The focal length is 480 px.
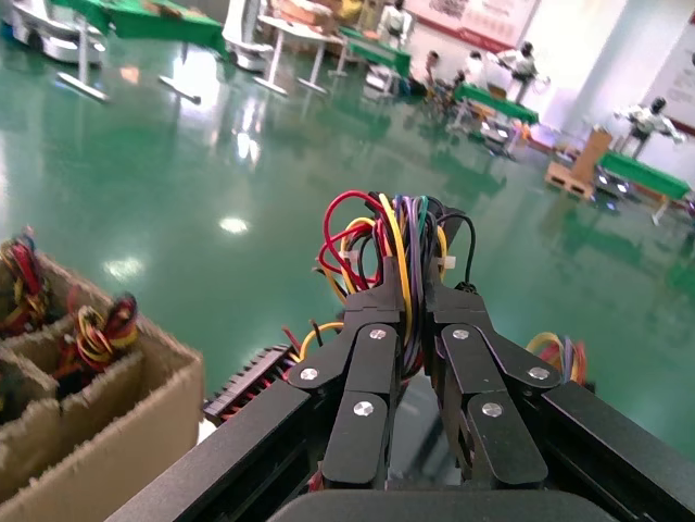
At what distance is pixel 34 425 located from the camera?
0.45 m

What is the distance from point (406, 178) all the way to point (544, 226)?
149.2 centimetres

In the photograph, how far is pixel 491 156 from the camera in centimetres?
603.6

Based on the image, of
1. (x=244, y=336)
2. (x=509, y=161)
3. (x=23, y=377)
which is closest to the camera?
(x=23, y=377)

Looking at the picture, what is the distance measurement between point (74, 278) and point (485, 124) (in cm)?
711.1

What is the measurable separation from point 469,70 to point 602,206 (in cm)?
313.3

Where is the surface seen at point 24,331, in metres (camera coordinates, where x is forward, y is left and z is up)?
(0.541, 0.353, -0.077)

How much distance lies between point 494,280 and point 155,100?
10.121 ft

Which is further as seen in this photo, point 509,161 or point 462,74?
point 462,74

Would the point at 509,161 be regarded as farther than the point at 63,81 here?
Yes

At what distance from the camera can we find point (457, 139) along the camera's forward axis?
614.8 cm

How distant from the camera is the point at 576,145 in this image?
7.14 m

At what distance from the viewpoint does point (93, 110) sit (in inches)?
138.34

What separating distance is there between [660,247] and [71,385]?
5947 mm

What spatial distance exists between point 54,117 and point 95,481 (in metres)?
3.46

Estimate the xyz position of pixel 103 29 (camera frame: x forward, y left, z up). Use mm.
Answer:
(3357, 1660, 1579)

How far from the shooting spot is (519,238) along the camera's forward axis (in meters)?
4.14

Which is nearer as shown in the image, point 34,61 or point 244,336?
point 244,336

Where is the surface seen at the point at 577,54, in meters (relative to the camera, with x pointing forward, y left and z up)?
(6.724, -3.376, 3.025)

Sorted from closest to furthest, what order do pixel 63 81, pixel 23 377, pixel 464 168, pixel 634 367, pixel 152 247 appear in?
pixel 23 377, pixel 152 247, pixel 634 367, pixel 63 81, pixel 464 168

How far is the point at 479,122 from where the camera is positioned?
715.3cm

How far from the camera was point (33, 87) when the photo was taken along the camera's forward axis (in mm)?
3504

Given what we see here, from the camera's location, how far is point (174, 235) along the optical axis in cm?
248.9
